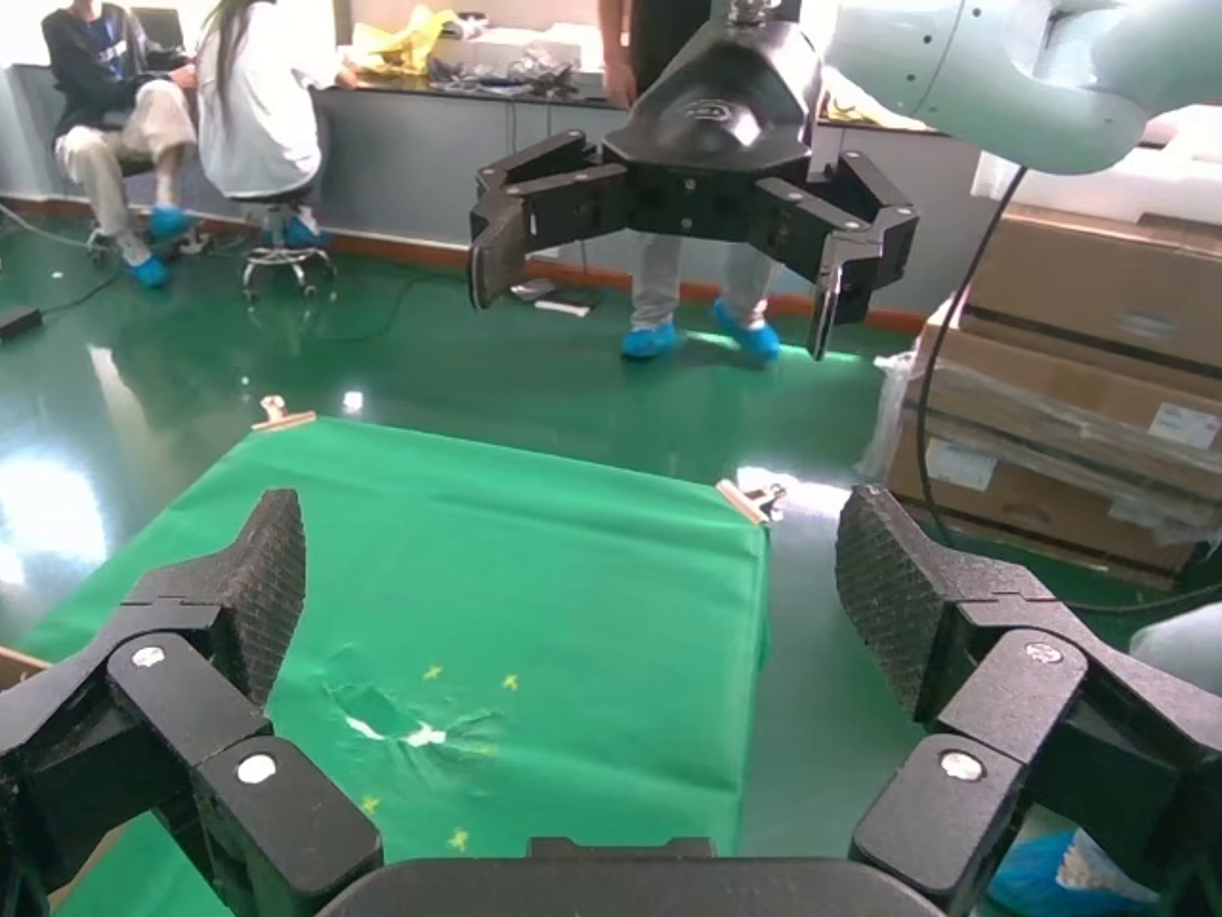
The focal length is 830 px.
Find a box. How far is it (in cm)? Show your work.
Location: (1158, 300)
Edges: (1143, 376), (1185, 222)
Apparent size = √((1185 - 1143)² + (376 - 222)²) = 160 px
Physical size ≈ 29.9 cm
Distance = focal length · physical size / apparent size = 830 · 29.9 / 160 = 155.1 cm
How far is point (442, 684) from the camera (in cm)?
66.2
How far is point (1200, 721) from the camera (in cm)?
9.4
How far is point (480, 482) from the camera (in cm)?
89.8
